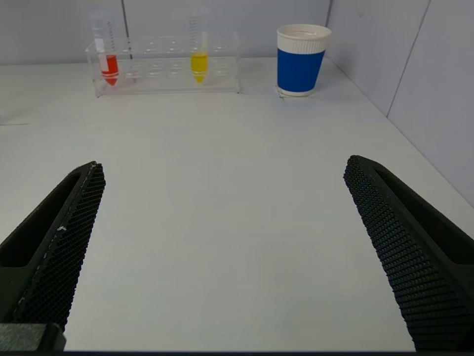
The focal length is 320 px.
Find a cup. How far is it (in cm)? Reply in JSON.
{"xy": [301, 38], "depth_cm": 44.0}
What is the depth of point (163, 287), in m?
0.244
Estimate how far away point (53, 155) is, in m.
0.392
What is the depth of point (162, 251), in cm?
27.1
